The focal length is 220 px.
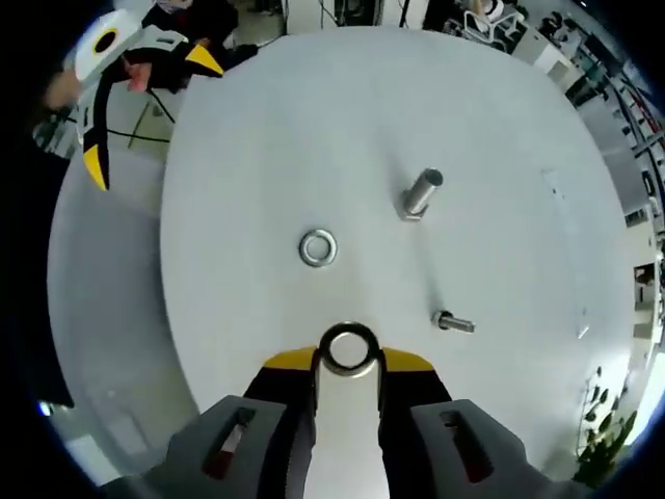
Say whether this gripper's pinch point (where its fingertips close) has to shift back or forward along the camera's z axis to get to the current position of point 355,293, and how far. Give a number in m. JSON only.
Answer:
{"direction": "forward", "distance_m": 0.080}

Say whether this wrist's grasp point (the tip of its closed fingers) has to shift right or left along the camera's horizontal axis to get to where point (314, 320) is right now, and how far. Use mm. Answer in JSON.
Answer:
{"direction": "left", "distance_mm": 29}

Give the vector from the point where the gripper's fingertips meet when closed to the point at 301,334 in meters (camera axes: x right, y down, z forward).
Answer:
(-0.041, 0.015, 0.074)

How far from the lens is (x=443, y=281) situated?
0.207 meters

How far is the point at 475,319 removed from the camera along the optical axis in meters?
0.200

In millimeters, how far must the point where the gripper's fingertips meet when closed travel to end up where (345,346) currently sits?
77

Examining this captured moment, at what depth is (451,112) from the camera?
244 mm

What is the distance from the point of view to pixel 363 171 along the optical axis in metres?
0.226

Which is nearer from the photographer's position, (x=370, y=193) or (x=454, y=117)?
(x=370, y=193)

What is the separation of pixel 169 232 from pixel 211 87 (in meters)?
0.282

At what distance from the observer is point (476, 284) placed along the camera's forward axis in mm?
206

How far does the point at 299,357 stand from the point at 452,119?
1.100 ft

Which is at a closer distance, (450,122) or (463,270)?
(463,270)

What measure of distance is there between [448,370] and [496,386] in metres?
0.087

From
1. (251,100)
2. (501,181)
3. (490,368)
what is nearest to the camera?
(490,368)

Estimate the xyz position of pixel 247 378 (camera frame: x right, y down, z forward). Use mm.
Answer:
(-98, 132, 191)

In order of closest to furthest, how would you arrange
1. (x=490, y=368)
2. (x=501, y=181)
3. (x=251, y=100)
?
(x=490, y=368) < (x=501, y=181) < (x=251, y=100)

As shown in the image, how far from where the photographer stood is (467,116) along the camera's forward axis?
24.4cm

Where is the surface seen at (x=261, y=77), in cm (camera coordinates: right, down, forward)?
(-13.2, -29.5, 26.0)

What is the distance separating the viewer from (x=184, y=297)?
0.671ft

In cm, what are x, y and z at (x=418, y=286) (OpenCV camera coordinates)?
(7.6, 3.1, 20.6)

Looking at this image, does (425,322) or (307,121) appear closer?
(425,322)

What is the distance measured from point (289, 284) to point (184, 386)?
0.207 metres

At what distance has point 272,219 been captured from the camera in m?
0.218

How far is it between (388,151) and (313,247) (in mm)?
140

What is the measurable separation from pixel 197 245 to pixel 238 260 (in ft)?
0.196

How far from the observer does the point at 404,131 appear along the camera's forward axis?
236 mm
